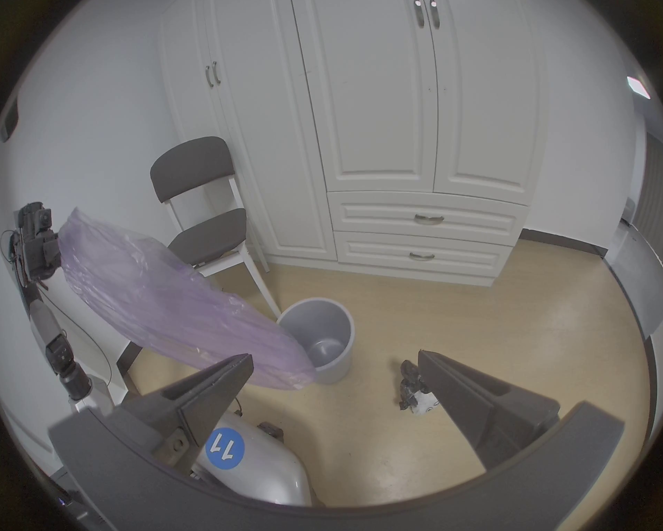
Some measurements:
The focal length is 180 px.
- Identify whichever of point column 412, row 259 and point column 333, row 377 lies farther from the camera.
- point column 412, row 259
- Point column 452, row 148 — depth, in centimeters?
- about 43.9 centimeters
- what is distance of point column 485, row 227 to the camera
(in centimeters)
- about 55.6 centimeters
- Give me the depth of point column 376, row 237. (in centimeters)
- about 75.9 centimeters
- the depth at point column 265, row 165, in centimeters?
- about 68.1 centimeters
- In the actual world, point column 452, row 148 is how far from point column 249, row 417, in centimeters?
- about 112.0 centimeters
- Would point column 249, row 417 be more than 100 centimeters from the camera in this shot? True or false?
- false
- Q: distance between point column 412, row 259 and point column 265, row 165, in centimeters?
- about 76.5 centimeters
